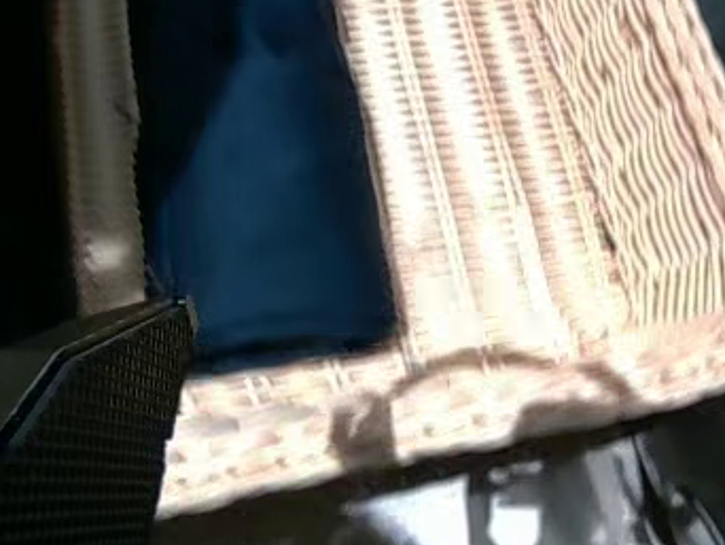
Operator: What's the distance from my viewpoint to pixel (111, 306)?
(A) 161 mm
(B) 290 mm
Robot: B
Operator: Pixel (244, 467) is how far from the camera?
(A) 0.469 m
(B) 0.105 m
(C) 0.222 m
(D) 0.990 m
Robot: C
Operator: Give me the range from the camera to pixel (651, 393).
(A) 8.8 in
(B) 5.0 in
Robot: A
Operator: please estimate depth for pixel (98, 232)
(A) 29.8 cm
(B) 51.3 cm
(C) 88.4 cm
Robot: A
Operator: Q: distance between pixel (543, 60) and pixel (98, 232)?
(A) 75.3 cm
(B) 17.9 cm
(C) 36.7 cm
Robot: B
